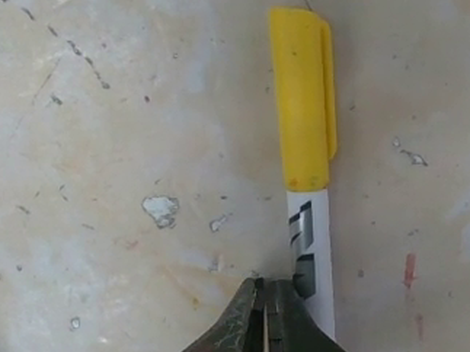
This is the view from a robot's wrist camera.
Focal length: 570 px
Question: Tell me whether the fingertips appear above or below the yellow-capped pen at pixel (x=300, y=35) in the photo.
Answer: Below

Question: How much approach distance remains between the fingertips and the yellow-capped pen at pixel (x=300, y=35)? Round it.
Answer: About 3cm

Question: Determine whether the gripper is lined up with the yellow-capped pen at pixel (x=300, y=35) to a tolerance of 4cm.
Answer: No

